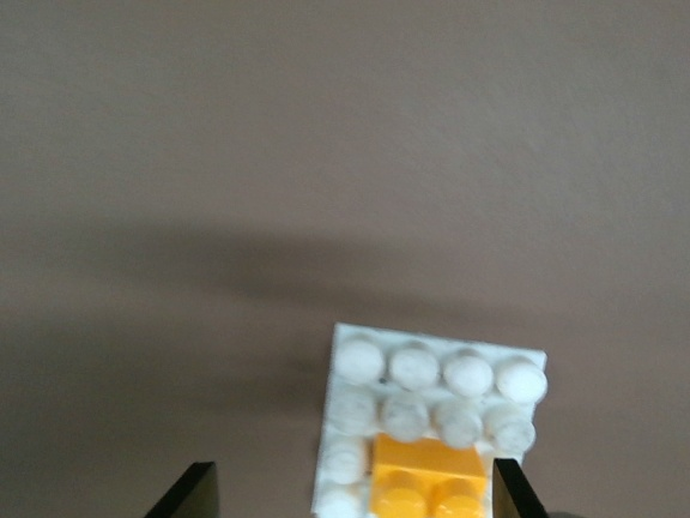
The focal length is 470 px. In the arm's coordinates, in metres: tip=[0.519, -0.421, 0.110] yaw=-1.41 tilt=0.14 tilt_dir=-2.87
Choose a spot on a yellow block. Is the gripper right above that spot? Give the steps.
Yellow block: at (430, 481)
Where the gripper would land: (365, 362)
Gap right in the picture ≈ 0.034 m
Gap up in the picture ≈ -0.060 m
Picture right, in the arm's axes = (cos(yaw), sin(yaw)) = (cos(-1.41), sin(-1.41)) = (0.160, -0.987)
Picture up, in the arm's axes = (-sin(yaw), cos(yaw)) = (0.987, 0.160)
Move = gap right · picture right + gap up · picture up = 0.034 · (0.160, -0.987) + (-0.060) · (0.987, 0.160) = (-0.054, -0.043) m
New position = tip + move = (0.519, -0.421) + (-0.054, -0.043) = (0.465, -0.464) m
Length of the move = √((-0.054)² + (-0.043)²) = 0.069 m
Lined up (within 0.02 m)? 0.069 ≥ 0.02, so no
